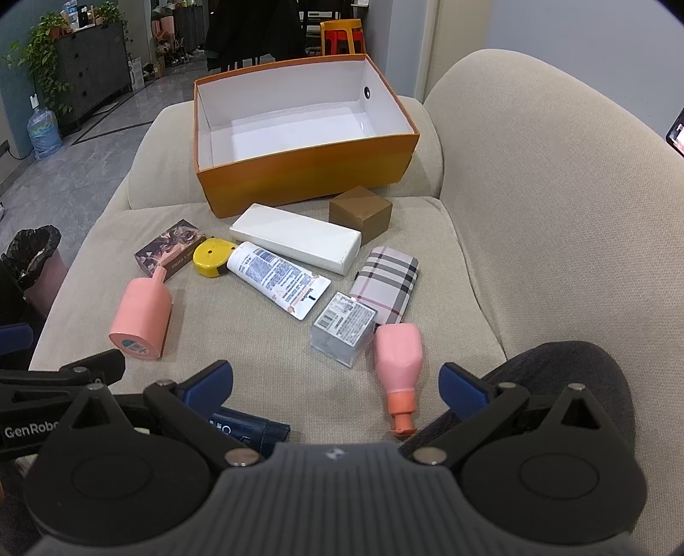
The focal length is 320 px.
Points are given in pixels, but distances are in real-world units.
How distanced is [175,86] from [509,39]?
2.874m

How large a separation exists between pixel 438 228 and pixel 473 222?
0.053 metres

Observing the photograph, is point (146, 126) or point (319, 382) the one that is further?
point (146, 126)

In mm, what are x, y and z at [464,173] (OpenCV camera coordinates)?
(186, -174, 428)

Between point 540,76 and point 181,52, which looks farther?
point 181,52

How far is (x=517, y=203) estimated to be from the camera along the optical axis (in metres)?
0.321

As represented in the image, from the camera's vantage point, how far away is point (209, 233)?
1.277 feet

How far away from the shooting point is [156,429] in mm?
76

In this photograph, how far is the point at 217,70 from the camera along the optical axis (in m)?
2.447

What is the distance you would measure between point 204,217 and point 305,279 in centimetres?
20.4

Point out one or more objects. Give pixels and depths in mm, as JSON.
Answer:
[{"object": "orange cardboard box", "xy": [308, 170], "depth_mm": 375}, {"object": "beige sofa cushion", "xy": [240, 337], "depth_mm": 299}, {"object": "pink plastic pump bottle", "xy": [398, 364], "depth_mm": 254}]

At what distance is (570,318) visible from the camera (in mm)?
239

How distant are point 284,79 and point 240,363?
42.4 centimetres

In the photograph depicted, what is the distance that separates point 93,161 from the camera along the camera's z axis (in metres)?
1.306

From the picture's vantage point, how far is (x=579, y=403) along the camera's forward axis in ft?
0.227

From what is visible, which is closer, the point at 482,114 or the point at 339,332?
the point at 339,332

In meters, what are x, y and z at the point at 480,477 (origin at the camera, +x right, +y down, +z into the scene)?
(0.026, 0.036, 0.048)

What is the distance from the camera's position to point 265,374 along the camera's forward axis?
0.279 m
